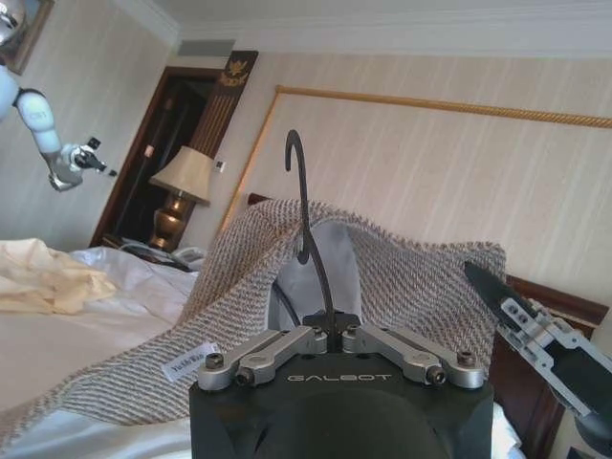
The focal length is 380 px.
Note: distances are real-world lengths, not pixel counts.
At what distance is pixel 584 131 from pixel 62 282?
6.969 feet

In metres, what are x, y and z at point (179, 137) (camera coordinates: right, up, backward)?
(-1.264, 0.955, -3.687)

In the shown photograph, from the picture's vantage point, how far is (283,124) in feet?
8.590

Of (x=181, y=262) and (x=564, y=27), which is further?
(x=181, y=262)

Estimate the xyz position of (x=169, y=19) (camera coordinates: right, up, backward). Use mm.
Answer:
(-1293, 2008, -3489)

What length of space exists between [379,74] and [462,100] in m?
0.568

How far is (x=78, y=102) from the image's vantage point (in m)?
3.123

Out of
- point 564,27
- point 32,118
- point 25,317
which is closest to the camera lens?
point 25,317

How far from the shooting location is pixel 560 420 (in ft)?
4.757

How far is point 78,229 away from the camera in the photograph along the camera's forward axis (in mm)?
3406

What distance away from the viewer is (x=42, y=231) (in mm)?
3176

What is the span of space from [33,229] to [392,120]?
3.002 meters

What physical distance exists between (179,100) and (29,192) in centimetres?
152.8

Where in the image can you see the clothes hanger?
(308,225)

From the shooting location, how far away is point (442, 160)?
1985mm

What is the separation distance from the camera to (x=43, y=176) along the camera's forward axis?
3.073 metres

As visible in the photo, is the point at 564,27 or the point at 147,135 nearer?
the point at 564,27

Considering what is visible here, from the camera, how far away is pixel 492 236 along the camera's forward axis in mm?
1777
